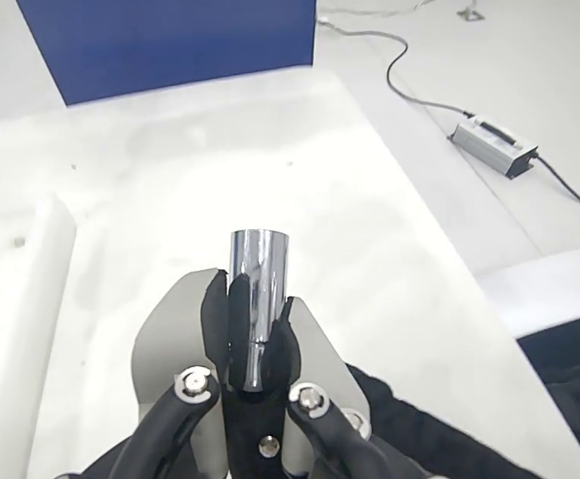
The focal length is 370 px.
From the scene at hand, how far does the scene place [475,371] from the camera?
26.8 centimetres

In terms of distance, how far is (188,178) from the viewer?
0.416 meters

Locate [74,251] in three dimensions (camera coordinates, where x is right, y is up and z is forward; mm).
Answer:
(-210, -10, 344)

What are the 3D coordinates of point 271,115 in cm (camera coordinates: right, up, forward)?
(-2.4, 15.5, 49.6)

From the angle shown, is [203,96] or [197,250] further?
[203,96]

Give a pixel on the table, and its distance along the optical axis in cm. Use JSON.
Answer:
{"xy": [370, 218], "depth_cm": 37.5}

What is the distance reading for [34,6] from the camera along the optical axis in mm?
500

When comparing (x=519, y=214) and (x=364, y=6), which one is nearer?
(x=519, y=214)

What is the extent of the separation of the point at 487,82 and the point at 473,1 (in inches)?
36.77

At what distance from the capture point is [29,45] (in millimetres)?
2097

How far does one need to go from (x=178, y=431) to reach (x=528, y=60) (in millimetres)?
2364

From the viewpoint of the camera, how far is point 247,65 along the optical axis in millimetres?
616

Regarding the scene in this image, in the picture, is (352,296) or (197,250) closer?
(352,296)

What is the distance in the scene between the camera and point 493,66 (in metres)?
1.892

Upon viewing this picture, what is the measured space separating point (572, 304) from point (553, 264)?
0.105m

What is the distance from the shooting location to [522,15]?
2288 millimetres

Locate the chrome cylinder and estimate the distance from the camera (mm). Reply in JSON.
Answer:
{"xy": [260, 267], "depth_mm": 109}

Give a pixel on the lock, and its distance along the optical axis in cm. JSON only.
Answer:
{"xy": [256, 327], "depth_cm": 10.6}

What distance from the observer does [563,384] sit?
595 mm

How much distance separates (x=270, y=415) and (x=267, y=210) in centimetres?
29.3
